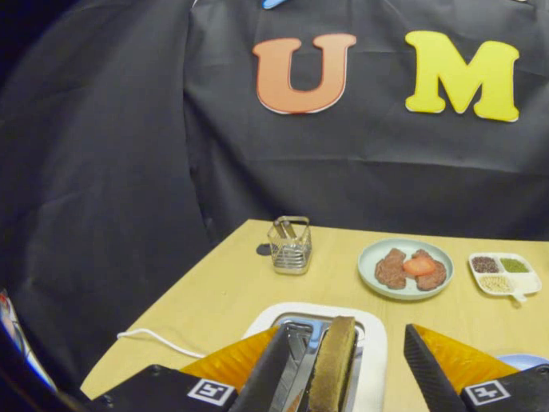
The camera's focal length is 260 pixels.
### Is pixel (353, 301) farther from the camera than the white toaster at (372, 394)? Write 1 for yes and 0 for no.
1

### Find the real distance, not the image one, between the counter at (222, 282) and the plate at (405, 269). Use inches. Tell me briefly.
About 14.9 inches, straight-line.

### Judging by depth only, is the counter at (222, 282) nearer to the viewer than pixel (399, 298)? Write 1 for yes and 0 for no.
0

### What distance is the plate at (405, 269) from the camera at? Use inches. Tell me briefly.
17.5 inches.

